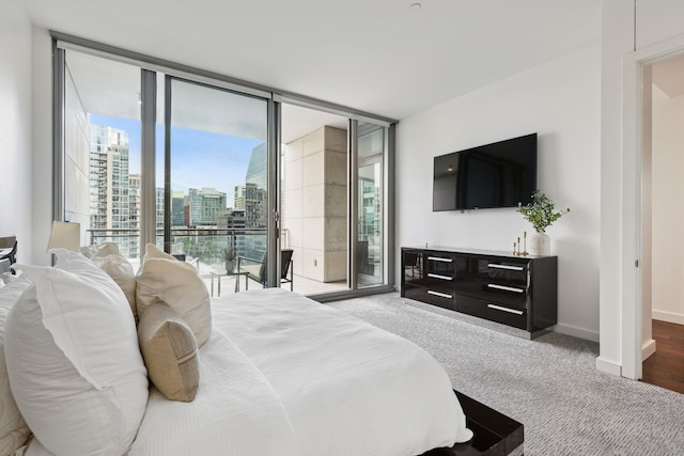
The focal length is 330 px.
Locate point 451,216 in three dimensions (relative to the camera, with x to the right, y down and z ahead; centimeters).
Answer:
(147, -16, 443)

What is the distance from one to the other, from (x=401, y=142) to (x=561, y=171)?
2.45m

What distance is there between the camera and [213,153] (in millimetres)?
3811

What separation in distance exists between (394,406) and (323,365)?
0.28m

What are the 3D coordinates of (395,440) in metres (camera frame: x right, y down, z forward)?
(0.16, 0.65, 1.01)

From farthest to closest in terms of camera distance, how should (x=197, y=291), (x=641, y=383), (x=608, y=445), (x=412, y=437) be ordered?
(x=641, y=383)
(x=608, y=445)
(x=197, y=291)
(x=412, y=437)

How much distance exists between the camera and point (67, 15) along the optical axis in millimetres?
2676

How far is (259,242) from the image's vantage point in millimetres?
4117

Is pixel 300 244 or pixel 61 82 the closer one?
pixel 61 82

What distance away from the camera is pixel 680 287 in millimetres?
3574

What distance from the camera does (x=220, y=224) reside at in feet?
12.6

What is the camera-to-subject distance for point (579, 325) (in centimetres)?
317

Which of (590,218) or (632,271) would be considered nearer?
(632,271)

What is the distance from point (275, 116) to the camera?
13.6 ft

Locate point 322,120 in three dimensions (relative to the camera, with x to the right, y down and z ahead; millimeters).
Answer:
(-339, -1849, 5664)

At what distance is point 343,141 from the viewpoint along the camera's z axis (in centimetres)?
630

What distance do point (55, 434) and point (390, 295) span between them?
4.59 metres

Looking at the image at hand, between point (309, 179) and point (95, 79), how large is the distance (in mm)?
3760

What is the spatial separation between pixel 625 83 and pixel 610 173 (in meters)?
0.62

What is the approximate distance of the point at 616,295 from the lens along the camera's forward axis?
239 centimetres

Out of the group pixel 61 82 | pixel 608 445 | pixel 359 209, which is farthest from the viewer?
pixel 359 209

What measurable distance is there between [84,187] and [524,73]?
4.76 metres

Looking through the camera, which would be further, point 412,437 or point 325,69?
point 325,69
